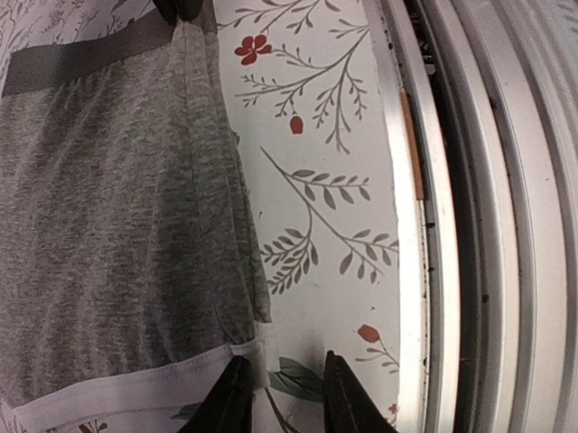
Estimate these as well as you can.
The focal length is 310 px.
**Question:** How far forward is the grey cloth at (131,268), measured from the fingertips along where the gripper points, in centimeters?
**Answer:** About 3.1 centimeters.

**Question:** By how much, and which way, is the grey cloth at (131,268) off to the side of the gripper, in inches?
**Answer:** 2.5 inches left.

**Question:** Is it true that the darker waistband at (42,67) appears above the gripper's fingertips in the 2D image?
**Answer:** Yes.

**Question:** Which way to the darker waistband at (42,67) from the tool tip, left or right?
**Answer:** Left.

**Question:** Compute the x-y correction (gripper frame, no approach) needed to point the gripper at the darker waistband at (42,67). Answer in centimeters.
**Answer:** 15.7 centimeters left; 11.2 centimeters up.

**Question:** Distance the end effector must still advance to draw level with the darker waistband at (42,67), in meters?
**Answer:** About 0.103 meters.

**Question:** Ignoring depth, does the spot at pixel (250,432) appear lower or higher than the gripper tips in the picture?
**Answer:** Lower.

